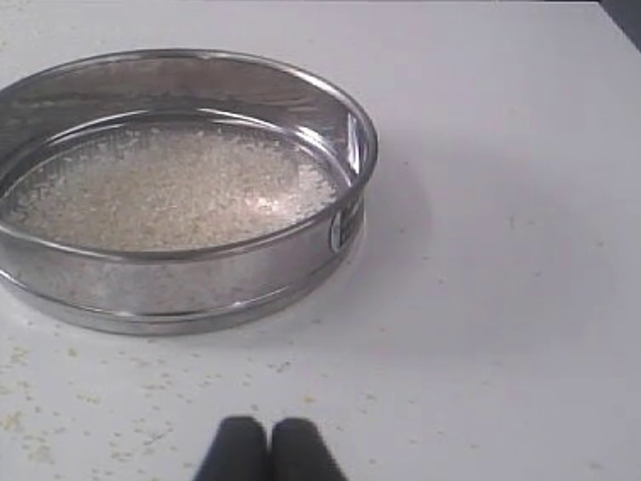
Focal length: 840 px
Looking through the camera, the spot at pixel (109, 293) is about 0.333m away.
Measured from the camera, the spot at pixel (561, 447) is 0.318m away.
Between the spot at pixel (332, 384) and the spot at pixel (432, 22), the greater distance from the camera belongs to the spot at pixel (432, 22).
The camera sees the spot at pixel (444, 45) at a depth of 0.601m.
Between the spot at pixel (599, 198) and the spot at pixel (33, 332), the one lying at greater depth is the spot at pixel (599, 198).
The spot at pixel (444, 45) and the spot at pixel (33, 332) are 0.371m apart.
